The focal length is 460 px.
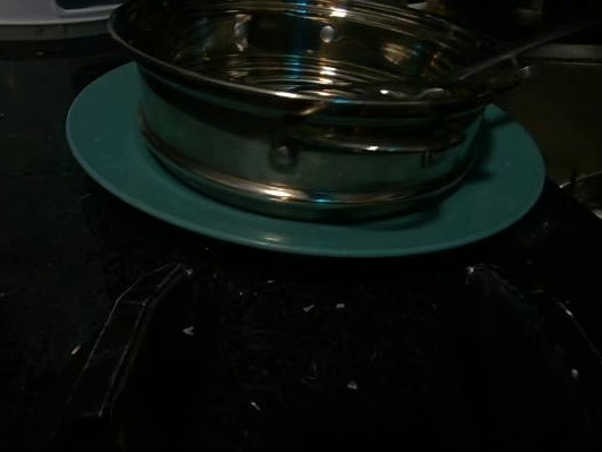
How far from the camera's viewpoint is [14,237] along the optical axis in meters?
0.161

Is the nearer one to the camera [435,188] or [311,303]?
[311,303]

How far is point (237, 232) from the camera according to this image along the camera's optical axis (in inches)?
5.76

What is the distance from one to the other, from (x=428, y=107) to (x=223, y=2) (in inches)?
5.21

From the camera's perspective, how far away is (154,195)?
164 mm

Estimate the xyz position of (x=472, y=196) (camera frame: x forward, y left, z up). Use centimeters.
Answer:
(19.1, -7.1, 1.2)

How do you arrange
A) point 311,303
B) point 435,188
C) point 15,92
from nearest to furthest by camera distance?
point 311,303
point 435,188
point 15,92

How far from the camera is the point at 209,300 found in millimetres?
148

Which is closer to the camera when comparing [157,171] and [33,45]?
[157,171]

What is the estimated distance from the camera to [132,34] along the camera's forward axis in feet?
0.598

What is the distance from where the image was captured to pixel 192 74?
5.70 inches

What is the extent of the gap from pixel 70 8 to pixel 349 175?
0.981 feet

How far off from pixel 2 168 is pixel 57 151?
0.024 metres

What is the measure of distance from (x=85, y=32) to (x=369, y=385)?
1.150ft

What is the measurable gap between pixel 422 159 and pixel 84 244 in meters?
0.123

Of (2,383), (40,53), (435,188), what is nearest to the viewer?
(2,383)

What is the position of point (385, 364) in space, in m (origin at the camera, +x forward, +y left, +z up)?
(0.135, -0.025, -0.040)

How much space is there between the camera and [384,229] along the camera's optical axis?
166mm

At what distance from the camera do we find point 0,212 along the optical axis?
0.563 feet

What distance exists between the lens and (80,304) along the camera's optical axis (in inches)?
5.52

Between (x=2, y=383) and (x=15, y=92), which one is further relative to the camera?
(x=15, y=92)

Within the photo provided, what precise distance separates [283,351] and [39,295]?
0.077m

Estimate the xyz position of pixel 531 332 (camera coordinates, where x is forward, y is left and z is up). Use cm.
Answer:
(8.4, -4.2, -1.9)
